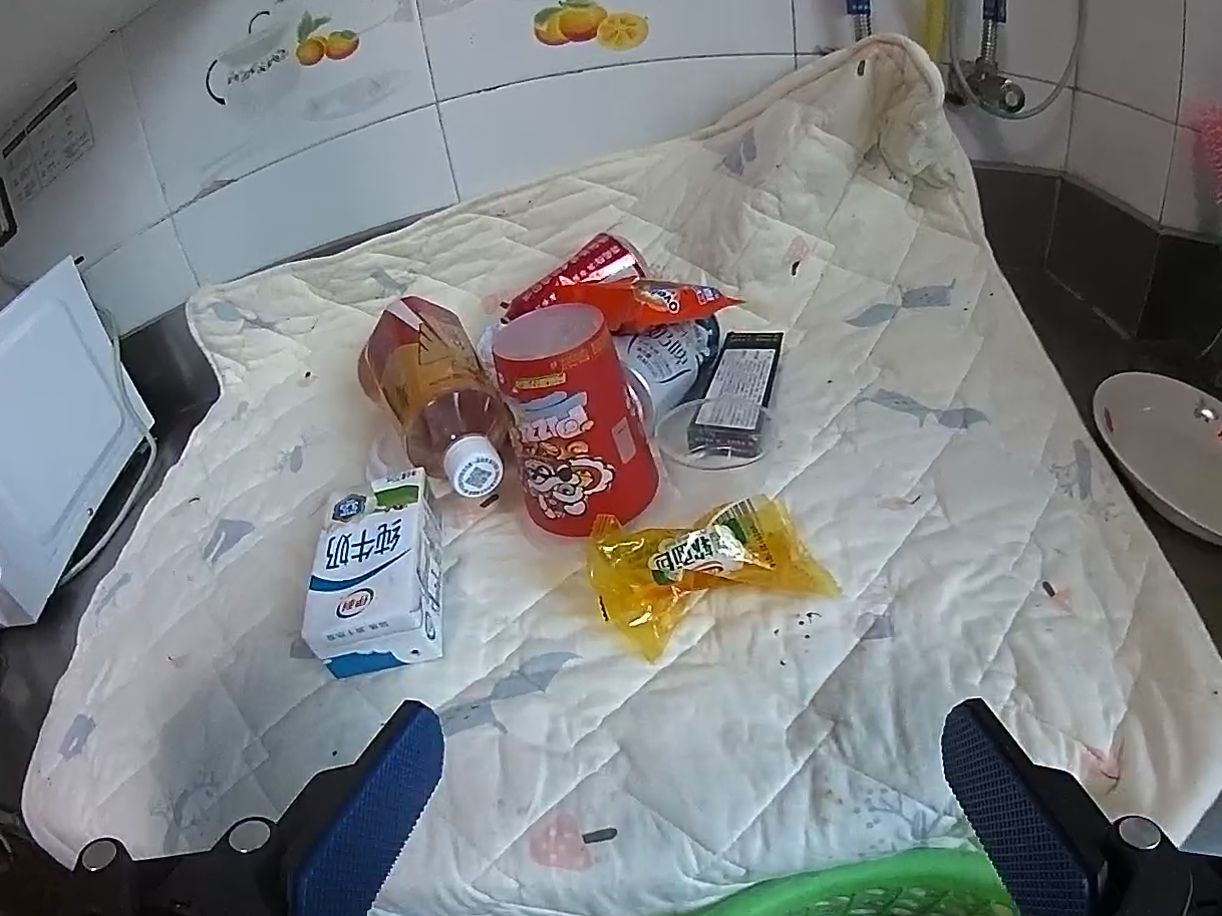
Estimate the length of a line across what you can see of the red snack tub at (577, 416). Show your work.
Physical size ≈ 6.1 cm
Edges: (516, 431), (637, 401)
Size in pixels = √((637 - 516)² + (431 - 401)²) = 125 px
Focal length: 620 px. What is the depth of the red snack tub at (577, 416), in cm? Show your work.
Distance = focal length · physical size / size in pixels = 620 · 6.1 / 125 = 30.3 cm
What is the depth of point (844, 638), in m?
0.28
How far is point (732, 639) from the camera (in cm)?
28.4
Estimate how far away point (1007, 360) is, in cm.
38.9
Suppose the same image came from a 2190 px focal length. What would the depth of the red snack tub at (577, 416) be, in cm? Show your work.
Distance = focal length · physical size / size in pixels = 2190 · 6.1 / 125 = 106.9 cm
